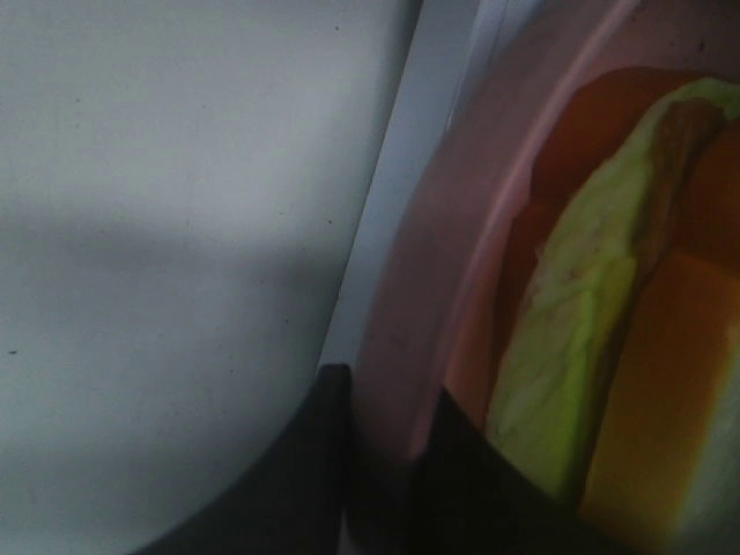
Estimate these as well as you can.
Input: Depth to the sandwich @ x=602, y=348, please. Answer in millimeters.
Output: approximately 110 mm
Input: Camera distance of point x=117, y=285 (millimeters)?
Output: approximately 165 mm
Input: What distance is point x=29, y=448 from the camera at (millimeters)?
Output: approximately 164 mm
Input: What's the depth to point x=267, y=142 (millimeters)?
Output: approximately 178 mm
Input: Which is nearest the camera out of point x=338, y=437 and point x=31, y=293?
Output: point x=338, y=437
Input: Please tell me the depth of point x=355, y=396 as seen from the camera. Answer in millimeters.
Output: approximately 93 mm
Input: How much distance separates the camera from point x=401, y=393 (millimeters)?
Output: approximately 84 mm
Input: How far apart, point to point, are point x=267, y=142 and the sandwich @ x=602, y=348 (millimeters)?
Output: approximately 114 mm
